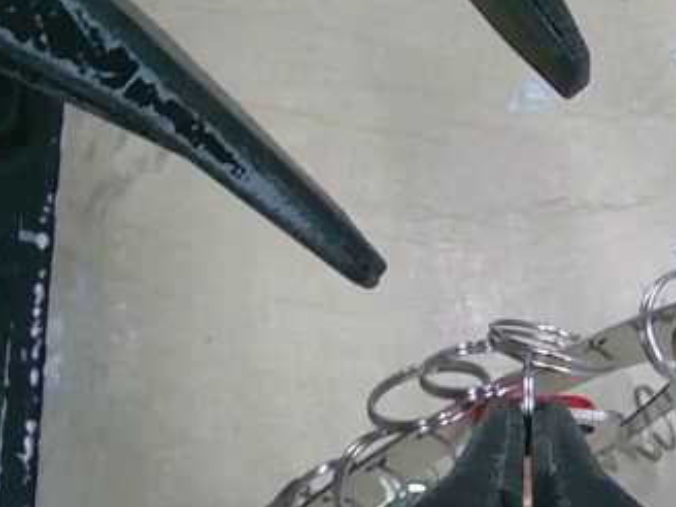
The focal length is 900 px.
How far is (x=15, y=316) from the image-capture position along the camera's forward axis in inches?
13.20

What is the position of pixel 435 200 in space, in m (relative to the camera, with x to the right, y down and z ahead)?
(0.037, -0.019, 0.334)

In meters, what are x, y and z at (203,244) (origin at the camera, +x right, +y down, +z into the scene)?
(-0.046, -0.003, 0.340)

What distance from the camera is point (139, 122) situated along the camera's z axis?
0.120 metres

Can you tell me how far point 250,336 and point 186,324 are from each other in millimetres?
23

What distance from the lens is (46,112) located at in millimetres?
373

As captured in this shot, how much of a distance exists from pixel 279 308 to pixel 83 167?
0.096 metres

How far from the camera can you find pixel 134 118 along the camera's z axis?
0.120 meters

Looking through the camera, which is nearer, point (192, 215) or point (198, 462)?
point (198, 462)

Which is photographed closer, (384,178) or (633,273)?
(633,273)

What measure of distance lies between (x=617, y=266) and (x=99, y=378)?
182 millimetres

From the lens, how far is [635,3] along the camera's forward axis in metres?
0.364

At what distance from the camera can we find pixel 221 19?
38.7cm

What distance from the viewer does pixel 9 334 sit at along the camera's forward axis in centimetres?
33.2

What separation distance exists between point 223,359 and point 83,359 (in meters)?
0.047

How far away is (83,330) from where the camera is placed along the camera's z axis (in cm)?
33.1

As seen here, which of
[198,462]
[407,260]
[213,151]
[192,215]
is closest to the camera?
[213,151]

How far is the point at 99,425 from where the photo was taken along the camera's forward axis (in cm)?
31.4

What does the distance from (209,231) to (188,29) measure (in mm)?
93

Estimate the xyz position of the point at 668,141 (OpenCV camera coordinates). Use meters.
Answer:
(0.127, -0.044, 0.332)

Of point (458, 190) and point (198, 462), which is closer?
point (198, 462)

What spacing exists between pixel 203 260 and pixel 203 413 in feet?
0.187

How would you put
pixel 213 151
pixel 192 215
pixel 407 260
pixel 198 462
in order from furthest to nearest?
pixel 192 215 > pixel 407 260 > pixel 198 462 > pixel 213 151
